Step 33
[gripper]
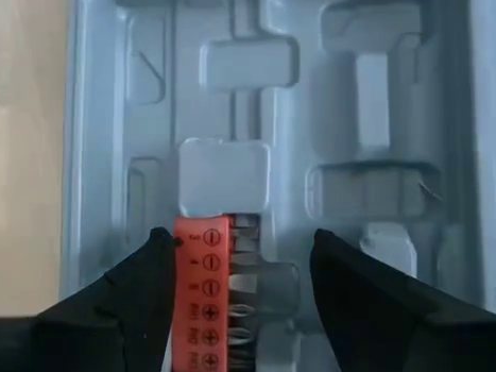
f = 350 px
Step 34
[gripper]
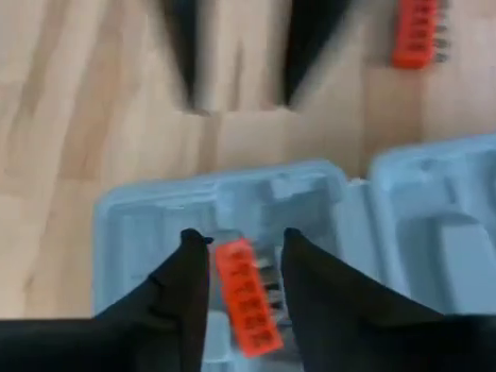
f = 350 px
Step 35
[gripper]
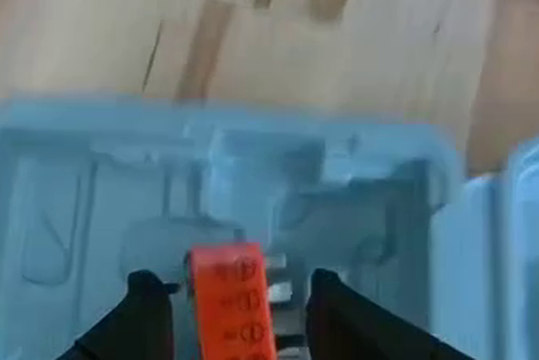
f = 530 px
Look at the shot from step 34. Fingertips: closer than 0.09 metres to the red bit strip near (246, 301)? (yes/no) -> yes
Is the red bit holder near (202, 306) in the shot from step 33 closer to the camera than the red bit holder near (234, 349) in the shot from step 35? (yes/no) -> yes
